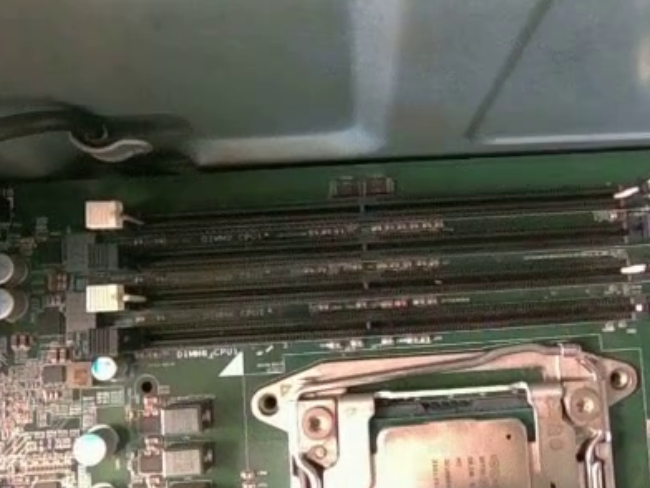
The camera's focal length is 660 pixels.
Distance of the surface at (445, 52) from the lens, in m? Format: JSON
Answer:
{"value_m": 0.11}
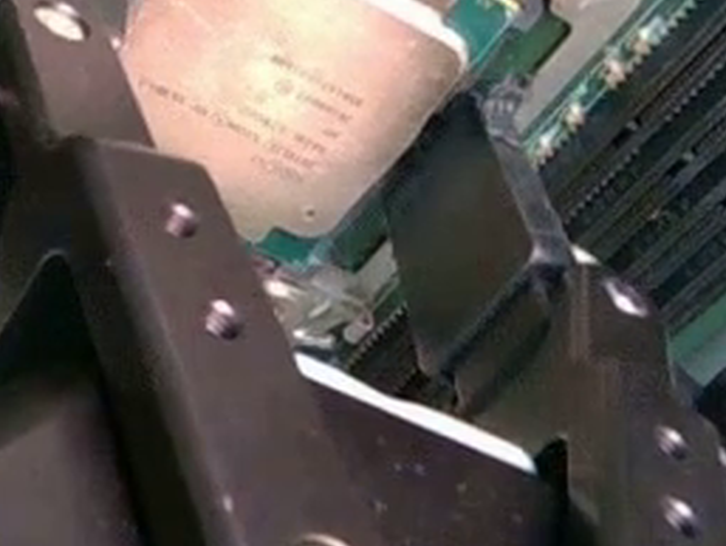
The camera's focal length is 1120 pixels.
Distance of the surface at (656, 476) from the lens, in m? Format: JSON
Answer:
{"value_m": 0.10}
